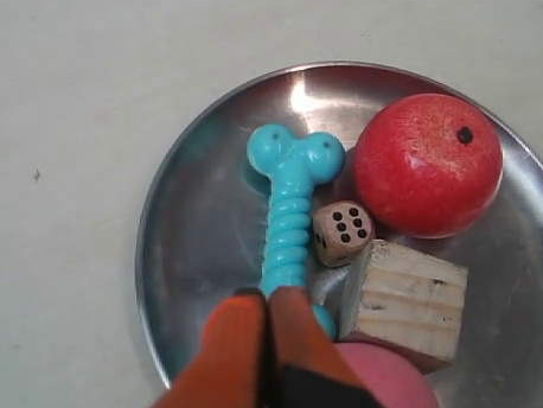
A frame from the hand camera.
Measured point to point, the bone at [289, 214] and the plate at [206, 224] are 5 cm apart.
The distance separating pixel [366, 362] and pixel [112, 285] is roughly 14 cm.
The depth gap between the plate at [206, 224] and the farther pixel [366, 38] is 8 cm.
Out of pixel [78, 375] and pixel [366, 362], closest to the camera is pixel [366, 362].
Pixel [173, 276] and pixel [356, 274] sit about 10 cm from each other.
